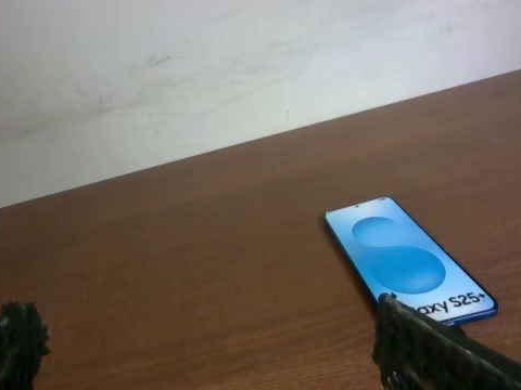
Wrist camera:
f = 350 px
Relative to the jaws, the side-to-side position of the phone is 16 cm to the right.
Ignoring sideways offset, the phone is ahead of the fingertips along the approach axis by 16 cm.
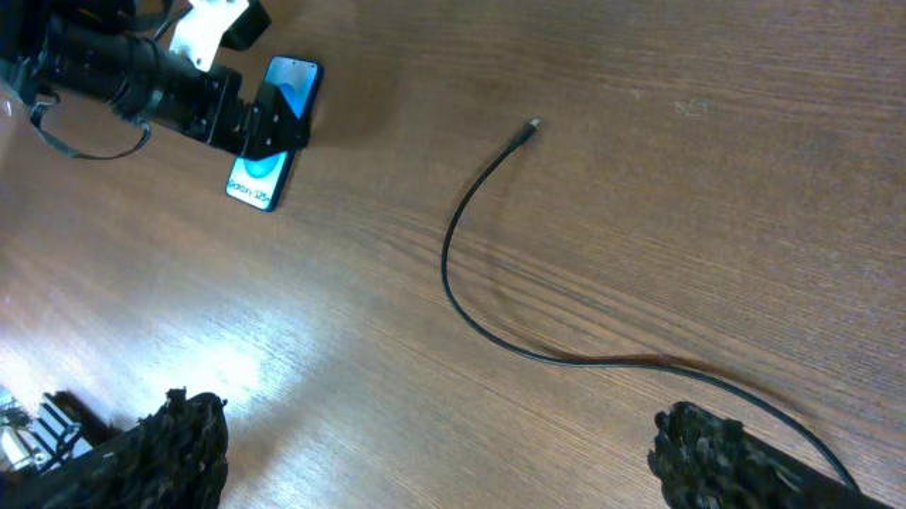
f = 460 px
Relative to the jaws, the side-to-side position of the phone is 20 cm to the left.
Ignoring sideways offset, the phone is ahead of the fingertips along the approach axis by 39 cm.
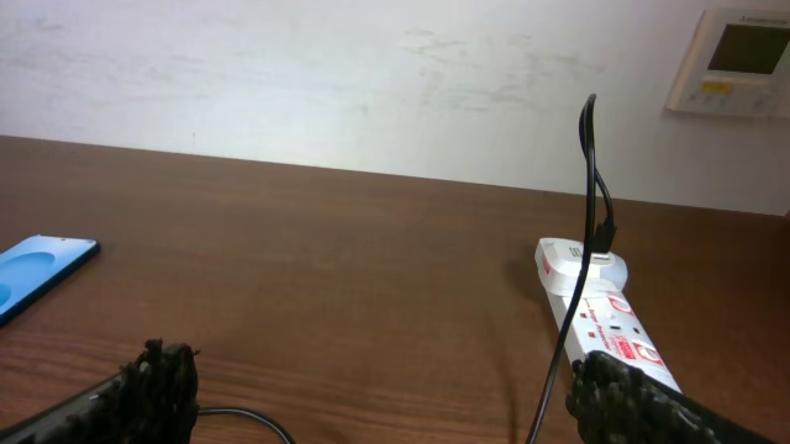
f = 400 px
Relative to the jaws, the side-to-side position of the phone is 33 cm to the left.
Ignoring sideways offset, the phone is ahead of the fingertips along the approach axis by 25 cm.
